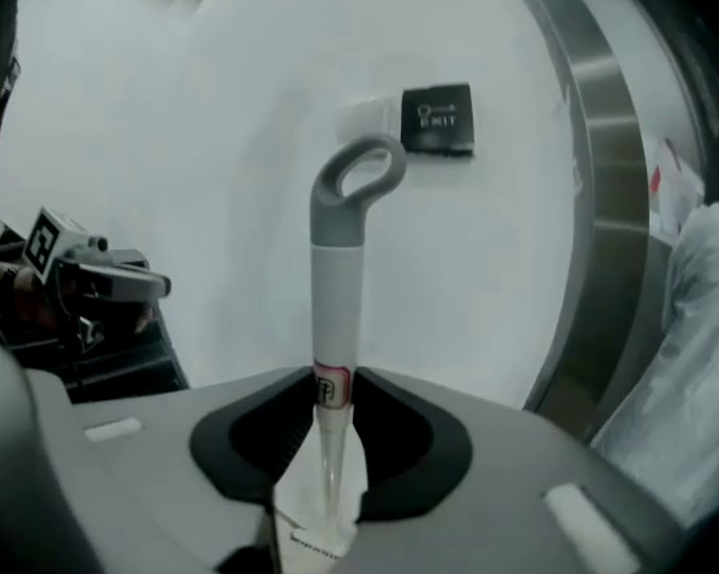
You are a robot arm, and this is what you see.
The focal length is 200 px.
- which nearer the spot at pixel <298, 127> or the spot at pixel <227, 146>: The spot at pixel <298, 127>.
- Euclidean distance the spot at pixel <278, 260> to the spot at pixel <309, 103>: 29.1 centimeters.
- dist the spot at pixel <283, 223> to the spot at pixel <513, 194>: 33.0 centimeters.
